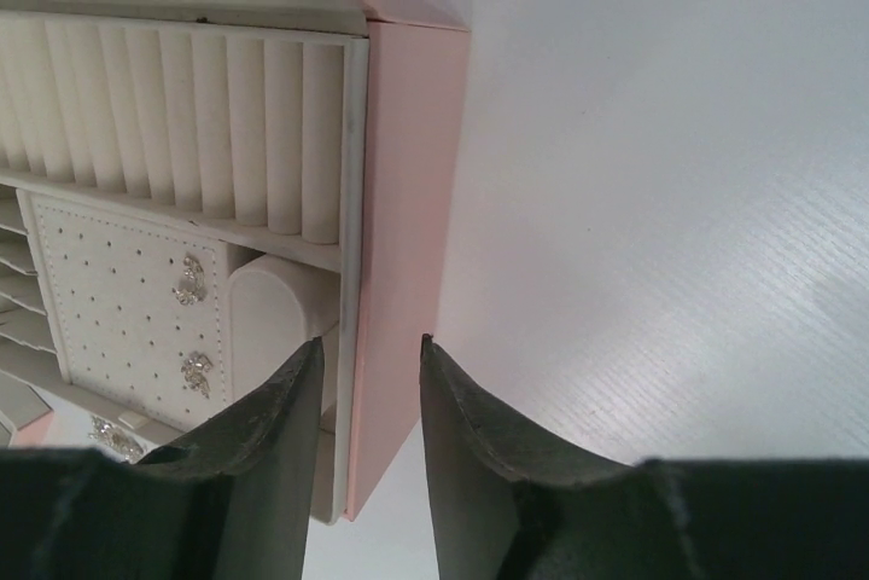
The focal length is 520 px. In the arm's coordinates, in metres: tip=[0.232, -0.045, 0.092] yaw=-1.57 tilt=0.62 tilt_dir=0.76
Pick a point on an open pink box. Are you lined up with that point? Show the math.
Open pink box: at (403, 181)
Spot straight below the gripper: (462, 249)
Gap right in the image ≈ -0.005 m
Gap up in the image ≈ 0.041 m
Image right, in the arm's axes = (cos(yaw), sin(yaw)) = (cos(-1.57), sin(-1.57)) = (0.001, -1.000)
Image up, in the arm's axes = (-sin(yaw), cos(yaw)) = (1.000, 0.001)
Move = gap right × image right + gap up × image up = -0.005 × (0.001, -1.000) + 0.041 × (1.000, 0.001) = (0.041, 0.005) m
Goal = tip + move = (0.232, -0.045) + (0.041, 0.005) = (0.273, -0.040) m
Distance to move = √(0.041² + 0.005²) = 0.041 m
Lined up (within 0.02 m)? 0.041 ≥ 0.02, so no
